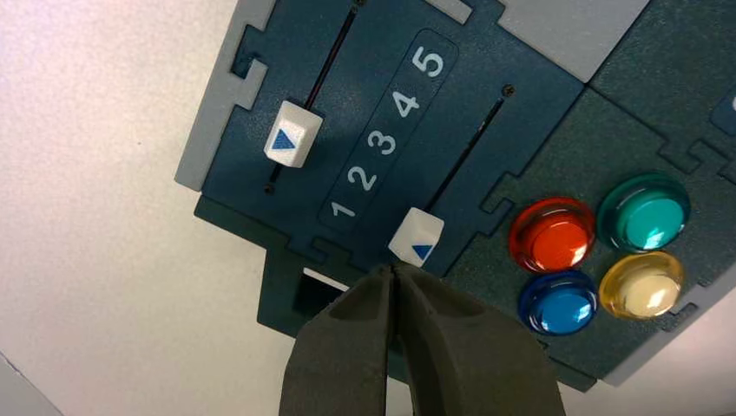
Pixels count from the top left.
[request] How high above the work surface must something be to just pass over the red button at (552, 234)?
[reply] 9.6 centimeters
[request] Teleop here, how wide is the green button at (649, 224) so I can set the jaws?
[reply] 2.1 centimeters
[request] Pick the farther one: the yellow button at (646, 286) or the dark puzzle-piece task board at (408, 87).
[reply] The yellow button
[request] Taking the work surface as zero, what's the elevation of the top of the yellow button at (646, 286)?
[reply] 9.7 centimeters
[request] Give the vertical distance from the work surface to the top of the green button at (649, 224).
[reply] 9.7 centimeters
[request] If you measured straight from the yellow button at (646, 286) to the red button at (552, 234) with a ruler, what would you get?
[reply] 4.8 centimeters
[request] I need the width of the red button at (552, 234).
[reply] 3.1 centimeters
